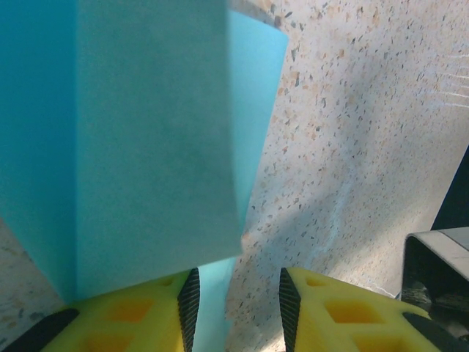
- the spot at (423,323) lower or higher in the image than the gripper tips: lower
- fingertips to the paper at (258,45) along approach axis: 1.7 cm
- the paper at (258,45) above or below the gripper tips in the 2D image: above
